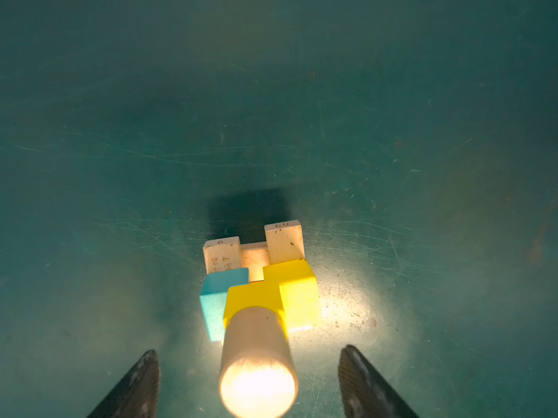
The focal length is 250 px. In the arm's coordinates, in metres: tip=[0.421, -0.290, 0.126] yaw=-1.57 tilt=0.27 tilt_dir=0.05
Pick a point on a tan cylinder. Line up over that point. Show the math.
Tan cylinder: at (256, 356)
Going straight down, the gripper lands at: (245, 321)
Error right in the picture ~ 0.004 m
Error up in the picture ~ -0.006 m
Picture right, in the arm's axes = (cos(yaw), sin(yaw)) = (cos(-1.57), sin(-1.57)) = (0.001, -1.000)
Picture up, in the arm's axes = (-sin(yaw), cos(yaw)) = (1.000, 0.001)
Move = error right * picture right + error up * picture up = 0.004 * (0.001, -1.000) + (-0.006) * (1.000, 0.001) = (-0.006, -0.004) m
New position = tip + move = (0.421, -0.290) + (-0.006, -0.004) = (0.415, -0.294) m
Length of the move = sqrt((-0.006)**2 + (-0.004)**2) = 0.007 m
Lined up to begin with (within 0.02 m)? 0.007 < 0.02, so yes
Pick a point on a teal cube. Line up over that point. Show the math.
Teal cube: at (215, 306)
Going straight down, the gripper lands at: (245, 321)
Error right in the picture ~ -0.019 m
Error up in the picture ~ -0.012 m (measured in the arm's xy plane; from this camera angle, the point appears above the landing spot)
Picture right, in the arm's axes = (cos(yaw), sin(yaw)) = (cos(-1.57), sin(-1.57)) = (0.001, -1.000)
Picture up, in the arm's axes = (-sin(yaw), cos(yaw)) = (1.000, 0.001)
Move = error right * picture right + error up * picture up = -0.019 * (0.001, -1.000) + (-0.012) * (1.000, 0.001) = (-0.012, 0.019) m
New position = tip + move = (0.421, -0.290) + (-0.012, 0.019) = (0.409, -0.271) m
Length of the move = sqrt((-0.012)**2 + 0.019**2) = 0.022 m
Lined up to begin with (within 0.02 m)? 0.022 >= 0.02, so no
